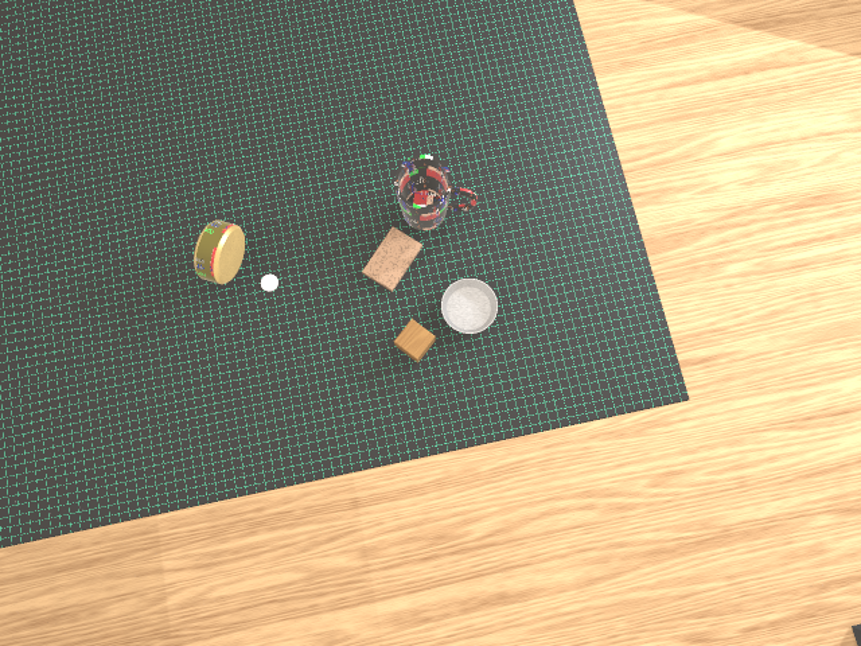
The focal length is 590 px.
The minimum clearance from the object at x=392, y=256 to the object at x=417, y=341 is 55 mm.
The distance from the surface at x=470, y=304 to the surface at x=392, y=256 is 133 mm.
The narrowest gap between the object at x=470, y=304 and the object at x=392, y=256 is 68 mm.
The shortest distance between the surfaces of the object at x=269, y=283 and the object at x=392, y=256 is 123 mm.
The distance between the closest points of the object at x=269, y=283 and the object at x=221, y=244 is 36 mm.
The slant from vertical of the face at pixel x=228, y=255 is 0°.
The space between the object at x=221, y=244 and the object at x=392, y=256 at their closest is 174 mm.
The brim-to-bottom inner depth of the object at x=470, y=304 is 17 mm.
